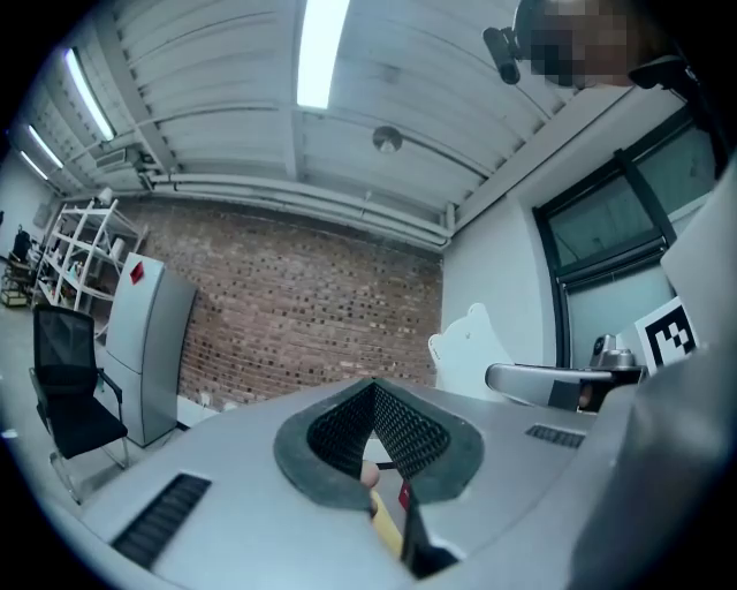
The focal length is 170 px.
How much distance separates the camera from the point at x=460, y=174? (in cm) Maybe 134.4 cm.
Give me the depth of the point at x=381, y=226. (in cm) Its depth is about 176.6 cm.
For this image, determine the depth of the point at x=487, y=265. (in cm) Maybe 138.1 cm.
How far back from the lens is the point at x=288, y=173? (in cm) The depth is 137.2 cm.
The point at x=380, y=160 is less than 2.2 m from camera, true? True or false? true
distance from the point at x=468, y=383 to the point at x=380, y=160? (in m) Around 1.789 m, point to point.
